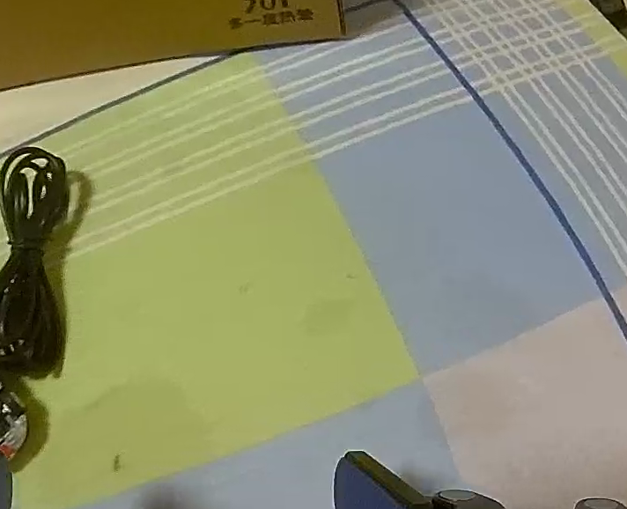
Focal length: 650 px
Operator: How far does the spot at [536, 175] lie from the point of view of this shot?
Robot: about 0.247 metres
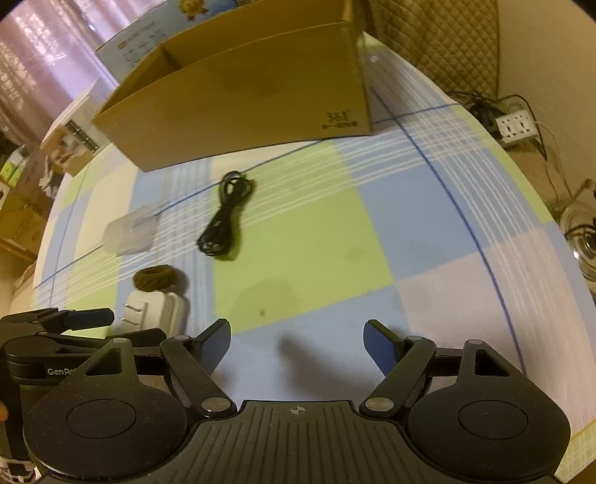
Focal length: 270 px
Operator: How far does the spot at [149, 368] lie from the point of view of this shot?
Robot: about 0.081 metres
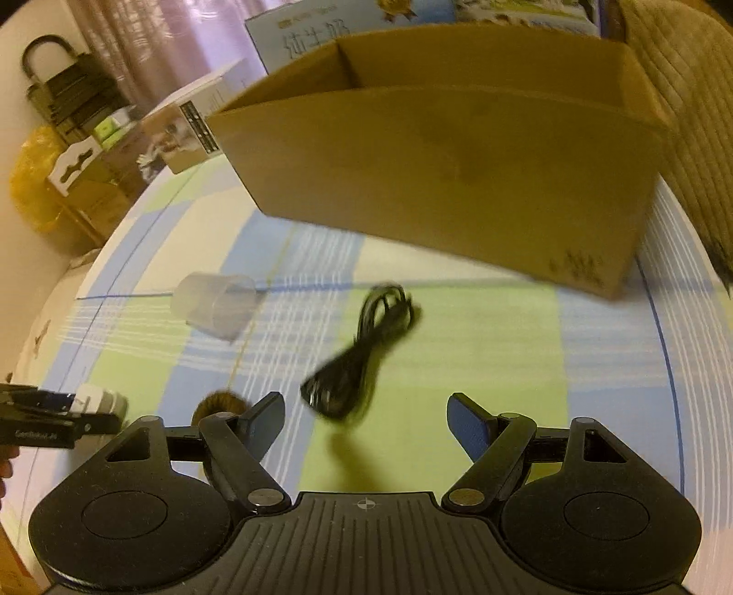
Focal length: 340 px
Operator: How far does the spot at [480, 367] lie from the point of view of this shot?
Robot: about 0.193 metres
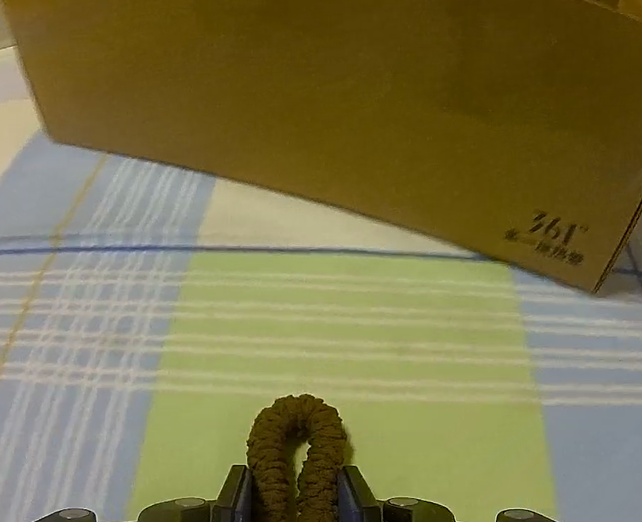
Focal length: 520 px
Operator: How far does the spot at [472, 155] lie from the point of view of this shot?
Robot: about 0.207 metres
